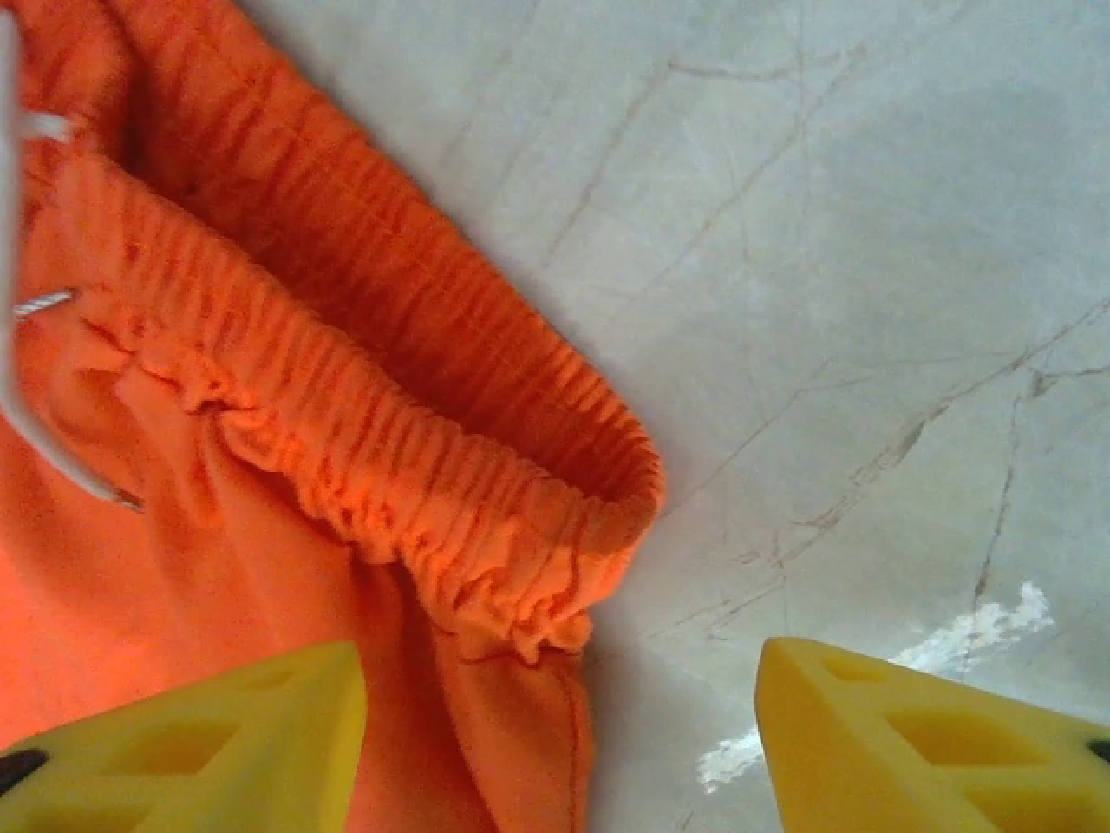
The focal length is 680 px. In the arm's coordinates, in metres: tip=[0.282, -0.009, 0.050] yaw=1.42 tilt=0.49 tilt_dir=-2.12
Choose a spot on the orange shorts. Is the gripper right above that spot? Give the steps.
Orange shorts: at (365, 446)
Where the gripper would land: (622, 590)
Error right in the image ~ -0.043 m
Error up in the image ~ 0.023 m
Image right, in the arm's axes = (cos(yaw), sin(yaw)) = (cos(1.42), sin(1.42)) = (0.150, 0.989)
Image up, in the arm's axes = (-sin(yaw), cos(yaw)) = (-0.989, 0.150)
Move = error right * image right + error up * image up = -0.043 * (0.150, 0.989) + 0.023 * (-0.989, 0.150) = (-0.029, -0.039) m
New position = tip + move = (0.282, -0.009) + (-0.029, -0.039) = (0.253, -0.048) m
Distance to move = sqrt((-0.029)**2 + (-0.039)**2) = 0.049 m
Lined up (within 0.02 m)? 0.049 >= 0.02, so no
